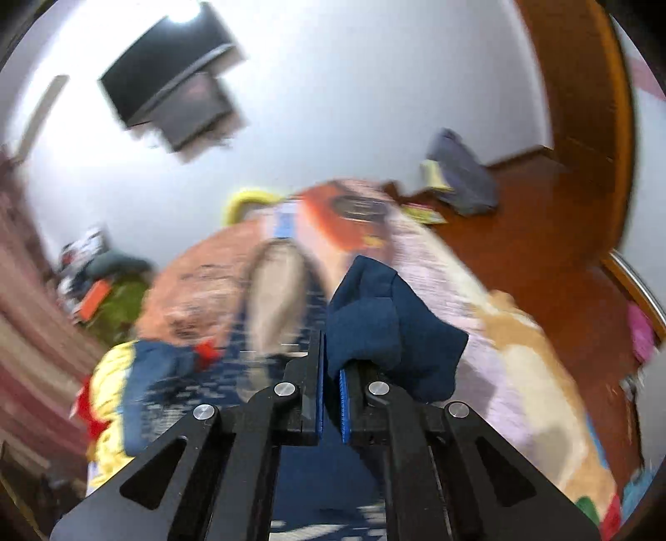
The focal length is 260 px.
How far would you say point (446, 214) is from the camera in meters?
1.26

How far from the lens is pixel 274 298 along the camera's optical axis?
16.68 inches

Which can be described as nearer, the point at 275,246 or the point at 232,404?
the point at 232,404

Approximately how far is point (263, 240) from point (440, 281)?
1.506 ft

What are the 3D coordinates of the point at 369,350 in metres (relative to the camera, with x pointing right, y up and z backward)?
(0.017, -0.028, -0.093)

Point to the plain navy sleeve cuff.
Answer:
(375, 321)

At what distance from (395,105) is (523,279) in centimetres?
103.0

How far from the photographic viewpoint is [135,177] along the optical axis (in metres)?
1.13

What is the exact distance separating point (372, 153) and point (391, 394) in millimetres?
1384

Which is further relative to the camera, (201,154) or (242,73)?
(201,154)

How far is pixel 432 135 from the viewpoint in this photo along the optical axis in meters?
1.19

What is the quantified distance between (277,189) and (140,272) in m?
1.11

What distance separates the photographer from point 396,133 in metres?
1.18

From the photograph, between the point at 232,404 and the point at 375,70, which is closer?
the point at 232,404

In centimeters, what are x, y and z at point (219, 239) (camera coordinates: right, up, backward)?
(-31.7, 11.3, -73.4)

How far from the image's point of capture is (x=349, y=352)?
0.10 m

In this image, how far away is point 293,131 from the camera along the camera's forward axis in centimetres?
114.2

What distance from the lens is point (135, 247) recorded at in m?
1.41
